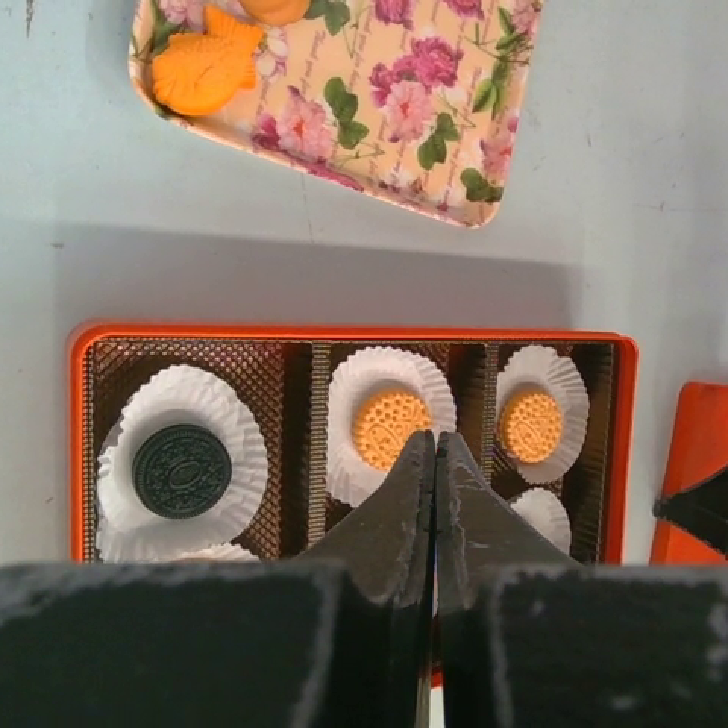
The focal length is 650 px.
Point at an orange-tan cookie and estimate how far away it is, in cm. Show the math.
Pixel: (393, 416)
Edge pixels: (360, 453), (416, 396)
Span in pixels = sqrt((416 - 360)^2 + (453 - 396)^2) = 80 px
Actual span: about 4.7 cm
Depth = focal length * actual span / span in pixels = 650 * 4.7 / 80 = 38.2 cm
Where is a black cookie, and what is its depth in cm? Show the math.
Pixel: (182, 458)
Edge pixels: (134, 471), (231, 471)
Span in pixels = 231 - 134 = 97 px
Actual span: about 4.5 cm
Depth = focal length * actual span / span in pixels = 650 * 4.5 / 97 = 30.2 cm
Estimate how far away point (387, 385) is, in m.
0.378
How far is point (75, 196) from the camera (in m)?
0.295
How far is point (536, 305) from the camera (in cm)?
44.7
